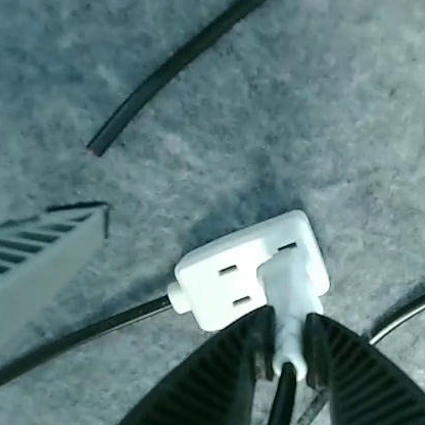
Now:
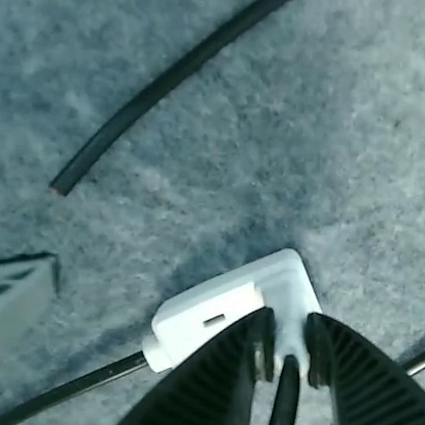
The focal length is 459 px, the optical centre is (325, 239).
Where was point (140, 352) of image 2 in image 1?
[165, 296]
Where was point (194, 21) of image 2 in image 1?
[209, 0]
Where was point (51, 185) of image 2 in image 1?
[87, 147]
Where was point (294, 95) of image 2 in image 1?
[299, 66]
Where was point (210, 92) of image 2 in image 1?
[224, 64]
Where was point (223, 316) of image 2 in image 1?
[235, 267]
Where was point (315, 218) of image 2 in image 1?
[319, 177]
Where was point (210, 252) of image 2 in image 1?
[226, 209]
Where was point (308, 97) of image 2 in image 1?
[311, 68]
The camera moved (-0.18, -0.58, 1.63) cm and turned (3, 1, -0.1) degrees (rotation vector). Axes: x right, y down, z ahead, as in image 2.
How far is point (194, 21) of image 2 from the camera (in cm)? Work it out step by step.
In image 1: (209, 0)
Lens distortion: small
With the camera's turn undone = (209, 0) rotated by (-3, -1, 0.1) degrees = (204, 29)
Disparity in x = 204 - 194 = 10 px
Pixels from centre = 204 - 325 = -121 px
Depth = (focal length * move right - pixels from centre * move ahead) / disparity = (459 * (-0.18) - (-121) * 1.63) / 10 = (-82.62 - (-197.23)) / 10 = 114.61 / 10 = 11.5 cm
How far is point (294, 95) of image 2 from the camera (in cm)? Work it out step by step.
In image 1: (299, 66)
Lens distortion: small
With the camera's turn undone = (299, 66) rotated by (-3, -1, 0.1) degrees = (292, 93)
Disparity in x = 292 - 294 = -2 px, too small to triangulate
Estimated depth ~ 12.3 cm
